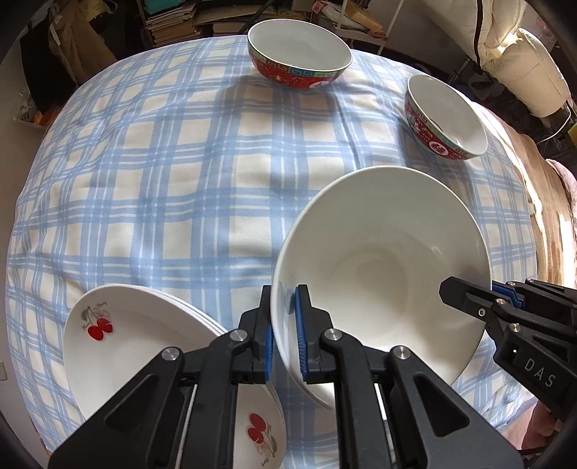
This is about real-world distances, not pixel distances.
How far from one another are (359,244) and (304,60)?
21.0cm

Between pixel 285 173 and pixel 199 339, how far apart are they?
0.13m

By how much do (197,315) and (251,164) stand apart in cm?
11.4

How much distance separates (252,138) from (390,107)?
0.522ft

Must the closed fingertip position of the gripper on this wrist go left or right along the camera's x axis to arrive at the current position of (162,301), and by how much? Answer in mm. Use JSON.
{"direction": "left", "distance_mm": 68}

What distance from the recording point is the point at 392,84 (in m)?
0.22

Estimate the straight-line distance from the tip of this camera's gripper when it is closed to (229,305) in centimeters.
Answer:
4.1

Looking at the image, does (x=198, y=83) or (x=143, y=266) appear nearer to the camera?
(x=143, y=266)

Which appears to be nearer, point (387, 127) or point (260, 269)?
point (260, 269)

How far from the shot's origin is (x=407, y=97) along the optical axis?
0.17 m

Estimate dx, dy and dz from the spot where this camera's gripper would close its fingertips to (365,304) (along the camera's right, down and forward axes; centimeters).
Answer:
(5.6, 1.3, 1.3)

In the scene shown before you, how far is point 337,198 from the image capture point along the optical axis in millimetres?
109

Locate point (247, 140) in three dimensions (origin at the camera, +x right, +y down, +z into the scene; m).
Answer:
(-0.031, -0.078, 0.170)

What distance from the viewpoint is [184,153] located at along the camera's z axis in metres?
0.17

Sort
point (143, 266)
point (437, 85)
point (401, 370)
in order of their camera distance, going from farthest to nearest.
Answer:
point (437, 85) > point (143, 266) > point (401, 370)

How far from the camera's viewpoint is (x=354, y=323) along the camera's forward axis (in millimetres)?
139

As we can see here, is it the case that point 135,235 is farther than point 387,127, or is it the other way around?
point 387,127

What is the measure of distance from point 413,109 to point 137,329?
11.79 inches

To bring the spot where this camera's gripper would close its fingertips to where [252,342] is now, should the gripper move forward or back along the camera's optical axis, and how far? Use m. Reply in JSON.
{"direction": "back", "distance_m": 0.055}

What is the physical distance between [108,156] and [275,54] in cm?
20.2

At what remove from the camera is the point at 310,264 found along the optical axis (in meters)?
0.12

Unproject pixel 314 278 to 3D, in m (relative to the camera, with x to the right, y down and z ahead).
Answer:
(0.018, 0.026, 0.132)

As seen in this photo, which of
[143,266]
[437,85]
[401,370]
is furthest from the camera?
[437,85]

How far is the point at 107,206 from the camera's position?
0.15 m

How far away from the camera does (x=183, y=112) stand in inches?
6.96

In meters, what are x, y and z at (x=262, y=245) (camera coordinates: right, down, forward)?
(-0.016, 0.007, 0.152)

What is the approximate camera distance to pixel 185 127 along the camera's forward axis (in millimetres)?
173
